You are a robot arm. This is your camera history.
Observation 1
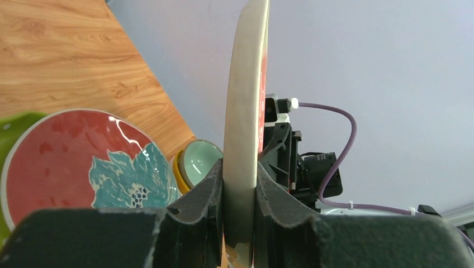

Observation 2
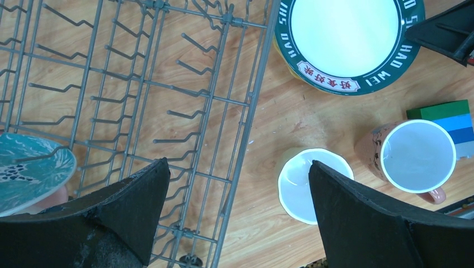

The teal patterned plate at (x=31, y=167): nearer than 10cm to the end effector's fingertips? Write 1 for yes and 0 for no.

0

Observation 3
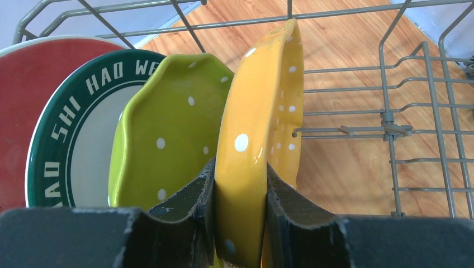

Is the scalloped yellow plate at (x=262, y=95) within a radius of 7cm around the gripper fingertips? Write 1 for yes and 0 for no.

1

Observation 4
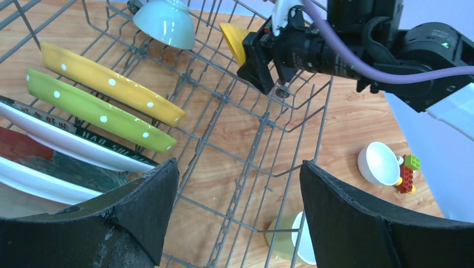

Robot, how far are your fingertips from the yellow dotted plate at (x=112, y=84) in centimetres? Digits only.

18.4

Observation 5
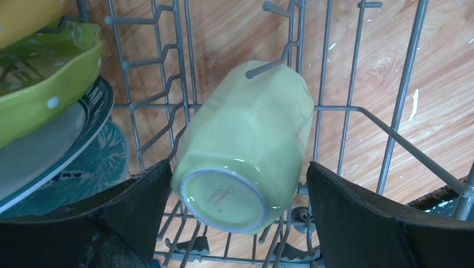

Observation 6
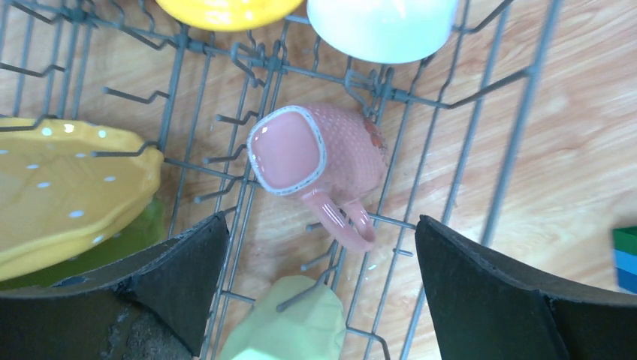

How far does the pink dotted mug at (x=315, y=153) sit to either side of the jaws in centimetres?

0.4 to the left

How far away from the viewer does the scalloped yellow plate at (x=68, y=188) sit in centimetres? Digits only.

22.3

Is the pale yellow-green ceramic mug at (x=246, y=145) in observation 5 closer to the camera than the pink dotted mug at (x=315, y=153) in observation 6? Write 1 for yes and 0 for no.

1

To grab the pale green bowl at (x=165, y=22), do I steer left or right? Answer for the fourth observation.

left

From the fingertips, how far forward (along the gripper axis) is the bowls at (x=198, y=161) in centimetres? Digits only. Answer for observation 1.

16.1

